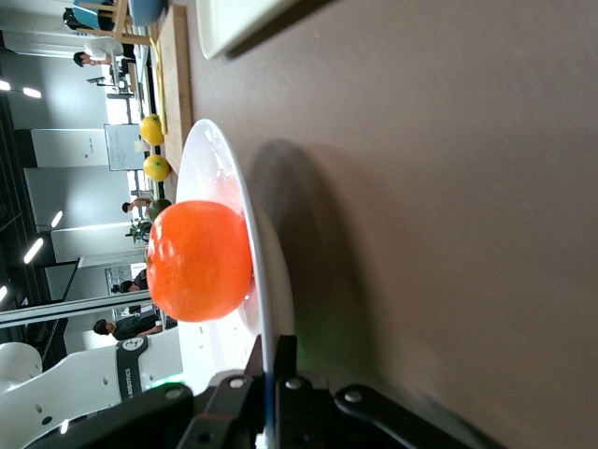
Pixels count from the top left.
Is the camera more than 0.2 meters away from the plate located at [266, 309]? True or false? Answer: False.
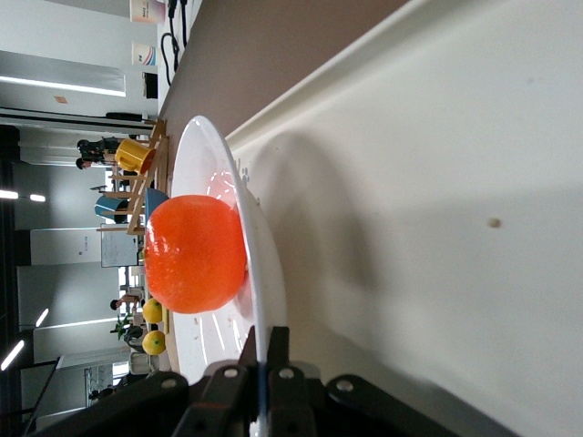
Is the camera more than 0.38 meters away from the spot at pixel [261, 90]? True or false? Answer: False.
